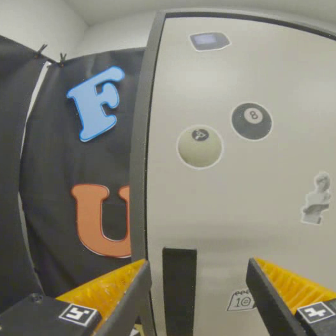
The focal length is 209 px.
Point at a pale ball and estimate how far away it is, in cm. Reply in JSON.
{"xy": [200, 146], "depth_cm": 19.1}
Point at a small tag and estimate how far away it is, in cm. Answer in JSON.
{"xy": [242, 302], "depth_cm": 19.2}
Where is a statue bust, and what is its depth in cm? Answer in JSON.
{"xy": [318, 198], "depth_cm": 19.4}
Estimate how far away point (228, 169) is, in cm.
19.2
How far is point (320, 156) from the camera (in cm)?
19.4
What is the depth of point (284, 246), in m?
0.193
